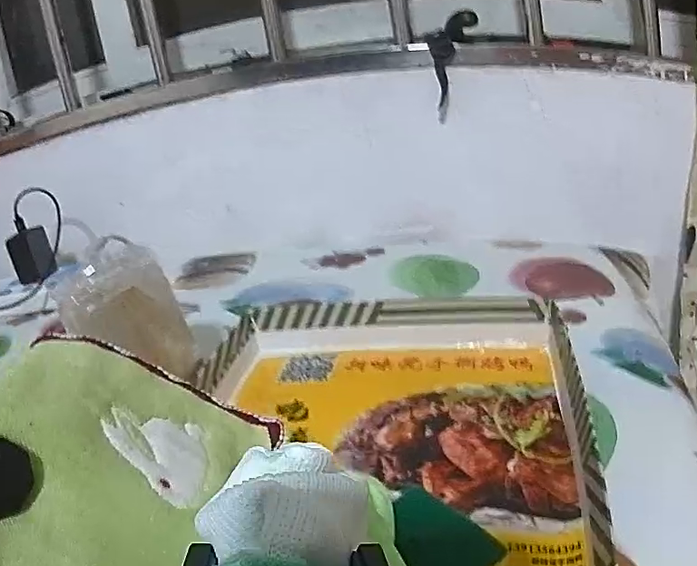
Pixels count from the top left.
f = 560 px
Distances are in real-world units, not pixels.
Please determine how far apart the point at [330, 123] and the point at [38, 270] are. About 15 in.
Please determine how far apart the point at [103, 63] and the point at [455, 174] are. About 19 in.
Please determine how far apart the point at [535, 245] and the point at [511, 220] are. About 2 in.
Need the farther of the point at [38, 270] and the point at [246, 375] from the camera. I'd go with the point at [38, 270].
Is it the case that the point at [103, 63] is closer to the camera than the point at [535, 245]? no
